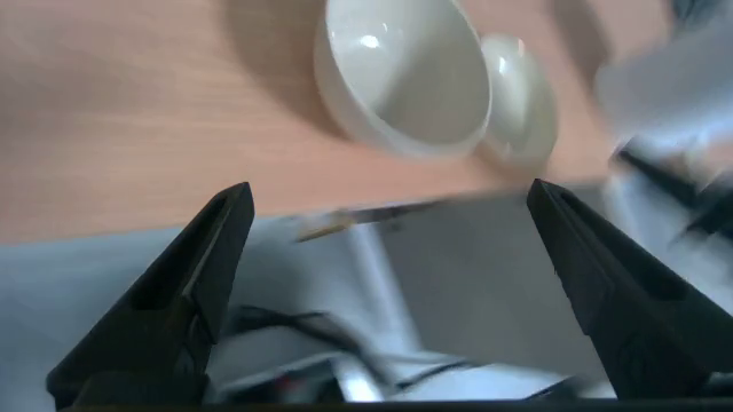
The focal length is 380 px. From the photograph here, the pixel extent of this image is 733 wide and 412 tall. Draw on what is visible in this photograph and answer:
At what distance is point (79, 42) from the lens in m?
0.207

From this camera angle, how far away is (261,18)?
27.5 cm

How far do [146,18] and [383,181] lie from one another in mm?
192

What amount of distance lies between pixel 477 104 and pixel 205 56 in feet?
0.657

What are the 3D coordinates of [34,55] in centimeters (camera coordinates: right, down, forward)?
(-17.3, -8.1, 19.4)

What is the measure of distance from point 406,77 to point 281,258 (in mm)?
775

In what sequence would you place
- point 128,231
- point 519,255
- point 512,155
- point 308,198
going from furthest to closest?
point 519,255 > point 512,155 > point 308,198 > point 128,231

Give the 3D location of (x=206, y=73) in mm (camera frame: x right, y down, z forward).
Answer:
(-103, -89, 242)

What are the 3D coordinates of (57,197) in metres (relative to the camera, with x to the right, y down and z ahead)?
(-0.154, -0.006, 0.185)

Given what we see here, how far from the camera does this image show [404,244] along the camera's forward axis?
99.7 centimetres

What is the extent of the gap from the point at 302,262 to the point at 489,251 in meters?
0.515

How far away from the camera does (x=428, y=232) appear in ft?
3.005

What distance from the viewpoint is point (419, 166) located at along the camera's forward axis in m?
0.324

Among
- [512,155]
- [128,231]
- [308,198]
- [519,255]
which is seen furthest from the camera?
[519,255]

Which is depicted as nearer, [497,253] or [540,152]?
[540,152]

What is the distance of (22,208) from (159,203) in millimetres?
59

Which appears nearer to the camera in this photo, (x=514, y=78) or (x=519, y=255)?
(x=514, y=78)

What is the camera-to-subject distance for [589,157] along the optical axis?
0.510 m

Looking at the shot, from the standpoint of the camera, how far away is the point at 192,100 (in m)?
0.233

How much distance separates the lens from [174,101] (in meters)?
0.227

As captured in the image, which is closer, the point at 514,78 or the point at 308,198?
the point at 308,198

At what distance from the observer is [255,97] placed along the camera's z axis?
257 millimetres

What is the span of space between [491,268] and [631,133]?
1.193 ft
